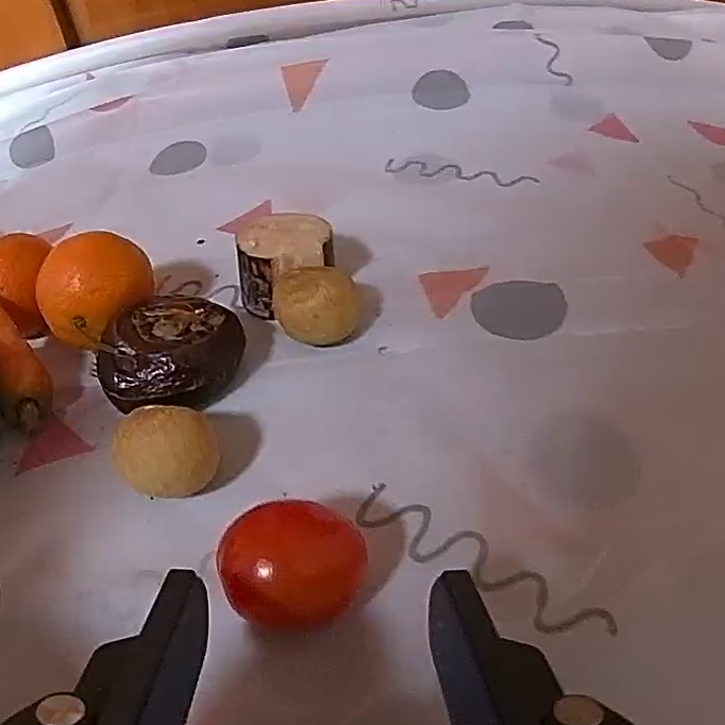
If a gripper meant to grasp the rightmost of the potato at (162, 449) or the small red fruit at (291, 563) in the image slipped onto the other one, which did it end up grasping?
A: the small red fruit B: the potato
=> B
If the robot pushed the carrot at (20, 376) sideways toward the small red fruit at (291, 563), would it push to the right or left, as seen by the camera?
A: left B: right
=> B
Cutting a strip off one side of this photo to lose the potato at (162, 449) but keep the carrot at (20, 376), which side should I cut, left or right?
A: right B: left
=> A
